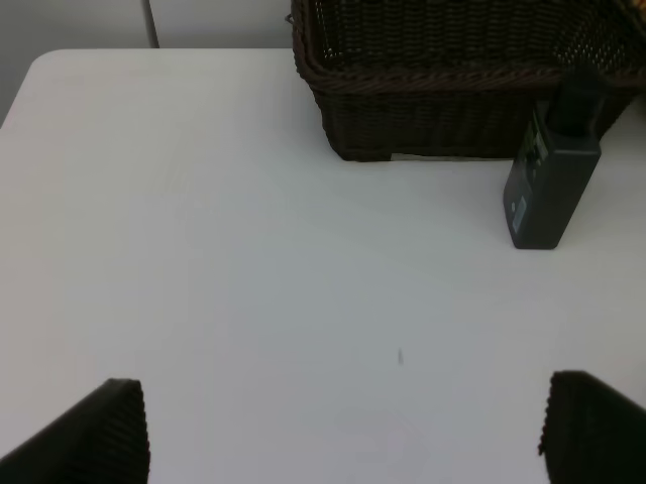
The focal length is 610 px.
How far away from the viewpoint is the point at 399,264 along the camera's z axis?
466 mm

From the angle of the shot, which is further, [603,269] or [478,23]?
[478,23]

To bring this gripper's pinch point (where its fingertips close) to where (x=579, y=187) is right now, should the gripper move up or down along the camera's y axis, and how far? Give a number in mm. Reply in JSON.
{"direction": "up", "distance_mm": 70}

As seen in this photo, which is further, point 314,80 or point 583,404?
point 314,80

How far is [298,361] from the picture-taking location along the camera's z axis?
1.349ft

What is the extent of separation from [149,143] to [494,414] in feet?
1.198

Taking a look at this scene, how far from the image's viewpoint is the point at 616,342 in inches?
16.83

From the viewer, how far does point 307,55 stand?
474mm

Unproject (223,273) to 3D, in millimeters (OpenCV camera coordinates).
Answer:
(-78, 21, 457)

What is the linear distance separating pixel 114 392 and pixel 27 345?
0.347 metres

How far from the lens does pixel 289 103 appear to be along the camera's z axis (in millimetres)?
589

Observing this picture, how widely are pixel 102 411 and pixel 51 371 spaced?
33.6cm

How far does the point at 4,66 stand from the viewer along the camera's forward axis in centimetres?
69.8

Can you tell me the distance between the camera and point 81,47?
2.233 feet

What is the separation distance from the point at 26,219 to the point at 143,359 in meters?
0.168

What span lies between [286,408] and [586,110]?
0.269m

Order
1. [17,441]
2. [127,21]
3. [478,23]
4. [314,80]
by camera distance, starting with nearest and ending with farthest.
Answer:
[17,441], [314,80], [478,23], [127,21]

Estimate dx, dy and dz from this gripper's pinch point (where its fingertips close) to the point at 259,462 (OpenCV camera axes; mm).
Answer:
(-44, 99, 243)

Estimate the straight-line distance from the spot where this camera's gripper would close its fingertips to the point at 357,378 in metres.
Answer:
0.286

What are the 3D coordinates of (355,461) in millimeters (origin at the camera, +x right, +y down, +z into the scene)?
(17, 129, 369)

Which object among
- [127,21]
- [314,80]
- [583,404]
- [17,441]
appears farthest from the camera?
[127,21]

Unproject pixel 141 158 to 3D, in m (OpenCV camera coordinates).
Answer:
(-0.162, -0.076, 0.534)

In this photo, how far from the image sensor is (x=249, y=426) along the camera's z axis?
38.2 cm

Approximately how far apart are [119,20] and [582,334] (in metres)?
0.548

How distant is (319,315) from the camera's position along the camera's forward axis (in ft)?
1.429

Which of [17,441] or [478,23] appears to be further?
[478,23]

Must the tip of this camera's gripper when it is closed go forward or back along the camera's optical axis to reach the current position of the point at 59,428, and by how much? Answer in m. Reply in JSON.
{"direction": "back", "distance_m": 0.026}
